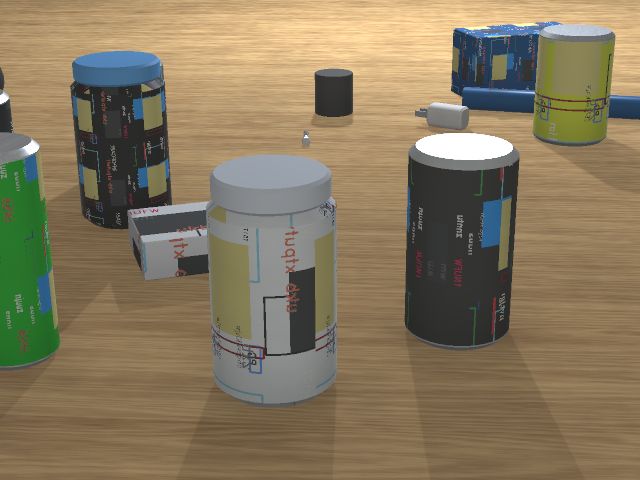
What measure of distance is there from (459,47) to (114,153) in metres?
0.558

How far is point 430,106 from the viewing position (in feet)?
3.741

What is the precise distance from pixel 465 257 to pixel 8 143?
27.2 centimetres

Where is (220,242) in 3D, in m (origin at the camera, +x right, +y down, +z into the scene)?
(-0.053, 0.001, 0.569)

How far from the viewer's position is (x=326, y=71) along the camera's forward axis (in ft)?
3.931

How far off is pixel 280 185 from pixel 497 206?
0.144 m

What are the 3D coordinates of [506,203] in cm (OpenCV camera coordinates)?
(11.0, -2.1, 63.3)

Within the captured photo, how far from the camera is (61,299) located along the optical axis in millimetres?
737

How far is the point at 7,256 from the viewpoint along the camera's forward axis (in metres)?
0.613

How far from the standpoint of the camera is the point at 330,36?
5.379 feet

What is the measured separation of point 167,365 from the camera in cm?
64.6

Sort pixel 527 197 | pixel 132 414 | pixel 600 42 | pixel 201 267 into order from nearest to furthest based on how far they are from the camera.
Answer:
1. pixel 132 414
2. pixel 201 267
3. pixel 527 197
4. pixel 600 42

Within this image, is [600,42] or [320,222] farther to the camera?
[600,42]

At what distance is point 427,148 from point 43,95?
77.5 centimetres

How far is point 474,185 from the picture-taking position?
0.619m

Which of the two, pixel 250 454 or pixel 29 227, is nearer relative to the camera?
pixel 250 454

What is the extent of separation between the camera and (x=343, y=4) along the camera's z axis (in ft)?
6.326
